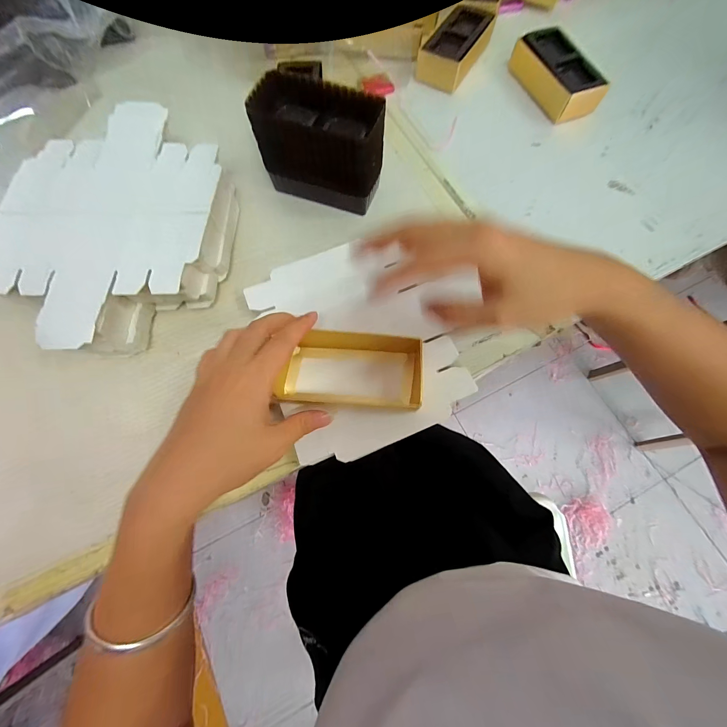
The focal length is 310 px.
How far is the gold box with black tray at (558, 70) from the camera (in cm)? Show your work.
Endpoints: (521, 36), (589, 114)
Physical span ≈ 12.7 cm
Apparent span = √((589 − 521)² + (114 − 36)²) = 103 px
Depth = focal length × physical span ÷ apparent span = 310 × 12.7 ÷ 103 = 38.2 cm
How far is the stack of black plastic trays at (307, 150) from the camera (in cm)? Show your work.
Endpoints: (245, 107), (383, 146)
Physical span ≈ 14.3 cm
Apparent span = √((383 − 245)² + (146 − 107)²) = 143 px
Depth = focal length × physical span ÷ apparent span = 310 × 14.3 ÷ 143 = 31.0 cm
